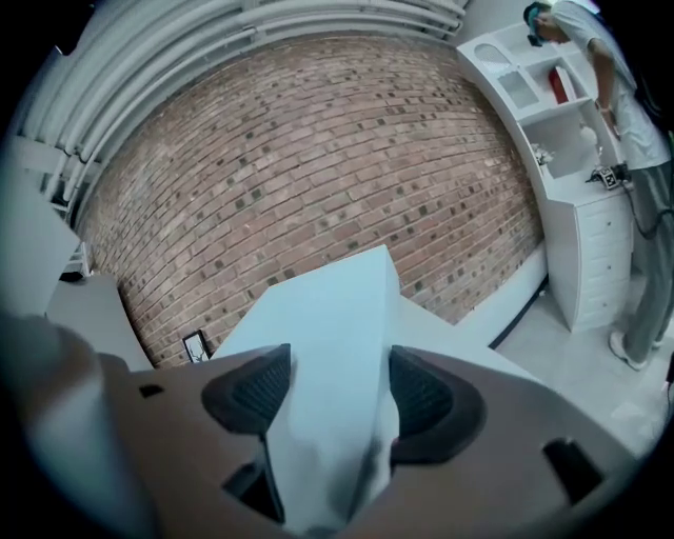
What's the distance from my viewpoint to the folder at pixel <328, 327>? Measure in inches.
~4.4 in
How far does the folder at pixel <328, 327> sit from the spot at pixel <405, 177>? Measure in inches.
~30.3 in
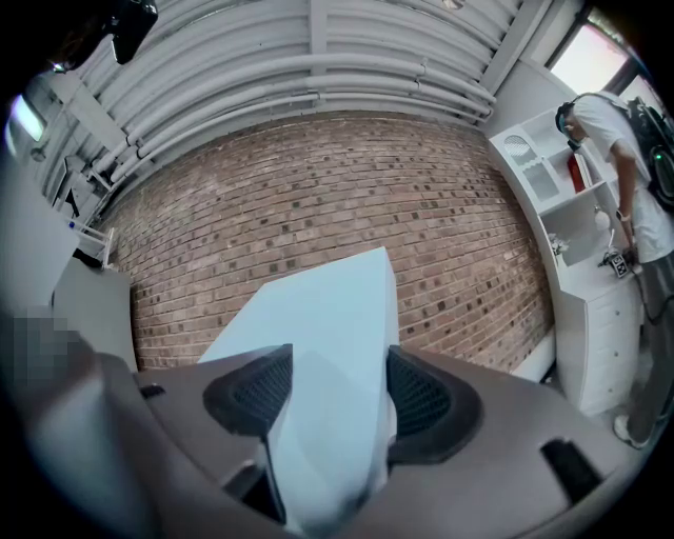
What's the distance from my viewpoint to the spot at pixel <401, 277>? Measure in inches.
~27.7 in
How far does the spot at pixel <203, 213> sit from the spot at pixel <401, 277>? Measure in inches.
~44.9 in
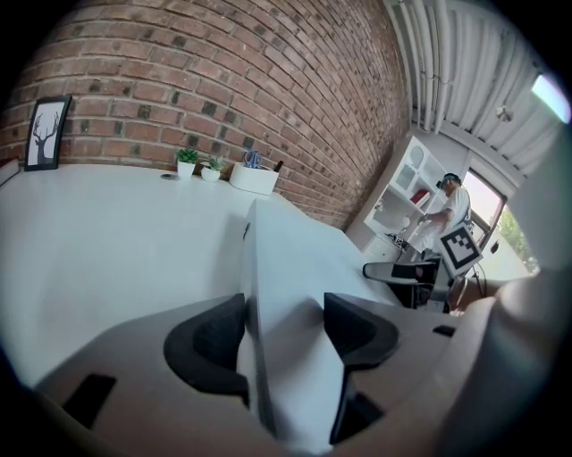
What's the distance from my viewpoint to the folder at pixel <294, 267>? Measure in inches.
~4.7 in
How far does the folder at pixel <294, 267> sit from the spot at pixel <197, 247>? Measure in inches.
~6.0 in
